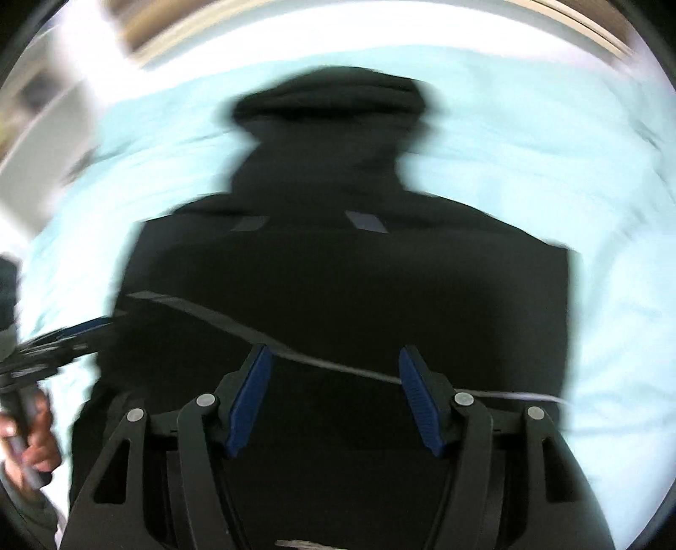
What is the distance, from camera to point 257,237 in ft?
0.728

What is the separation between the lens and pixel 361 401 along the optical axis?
0.154m

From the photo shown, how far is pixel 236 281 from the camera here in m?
0.201

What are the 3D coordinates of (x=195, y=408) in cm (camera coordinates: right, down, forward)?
(-4.6, 4.0, 6.8)

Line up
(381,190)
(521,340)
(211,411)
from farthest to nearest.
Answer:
(381,190) → (521,340) → (211,411)

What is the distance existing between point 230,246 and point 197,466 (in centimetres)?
20.1

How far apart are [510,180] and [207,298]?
1.213 feet

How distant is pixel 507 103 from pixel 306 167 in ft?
1.128

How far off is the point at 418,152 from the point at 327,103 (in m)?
0.148

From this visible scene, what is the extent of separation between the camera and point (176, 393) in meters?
0.163

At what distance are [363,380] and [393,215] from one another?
0.158 meters

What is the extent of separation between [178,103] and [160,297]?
0.680m

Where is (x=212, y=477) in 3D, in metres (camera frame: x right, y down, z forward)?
(-0.030, 0.045, 0.043)

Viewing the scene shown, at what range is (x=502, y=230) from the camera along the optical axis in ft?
0.713

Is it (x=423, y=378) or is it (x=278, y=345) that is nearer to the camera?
(x=423, y=378)

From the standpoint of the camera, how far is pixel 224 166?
36.9cm

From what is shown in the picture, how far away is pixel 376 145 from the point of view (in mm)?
290

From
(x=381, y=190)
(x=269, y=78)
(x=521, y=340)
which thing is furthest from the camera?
(x=269, y=78)

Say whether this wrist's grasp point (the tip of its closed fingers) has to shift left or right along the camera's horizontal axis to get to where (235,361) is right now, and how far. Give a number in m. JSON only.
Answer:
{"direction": "left", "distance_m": 0.075}

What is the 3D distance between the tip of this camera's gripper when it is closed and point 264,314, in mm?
81

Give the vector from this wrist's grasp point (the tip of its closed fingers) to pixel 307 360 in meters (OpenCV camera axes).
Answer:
(-0.022, 0.014, 0.040)

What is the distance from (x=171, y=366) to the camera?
0.172m

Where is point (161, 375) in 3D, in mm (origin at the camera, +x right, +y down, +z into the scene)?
(-147, 76, 170)

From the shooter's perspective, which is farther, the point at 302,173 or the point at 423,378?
the point at 302,173

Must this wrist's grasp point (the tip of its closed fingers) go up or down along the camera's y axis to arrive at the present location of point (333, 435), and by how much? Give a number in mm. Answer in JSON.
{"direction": "down", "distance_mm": 58}

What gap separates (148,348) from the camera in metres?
0.180

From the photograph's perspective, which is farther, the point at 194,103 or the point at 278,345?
the point at 194,103
